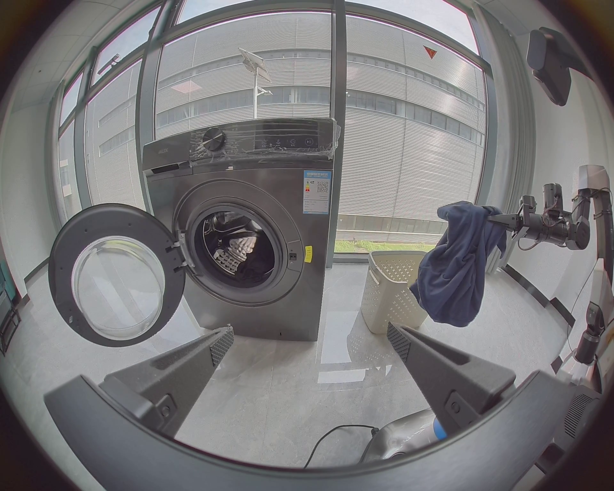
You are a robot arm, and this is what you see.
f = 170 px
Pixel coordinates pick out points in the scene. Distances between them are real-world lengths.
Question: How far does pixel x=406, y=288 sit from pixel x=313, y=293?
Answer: approx 369 mm

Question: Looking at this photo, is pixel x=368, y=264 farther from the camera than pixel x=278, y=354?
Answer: Yes

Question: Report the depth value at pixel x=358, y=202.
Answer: Depth: 1180 mm.

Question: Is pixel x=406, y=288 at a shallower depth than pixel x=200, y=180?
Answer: No

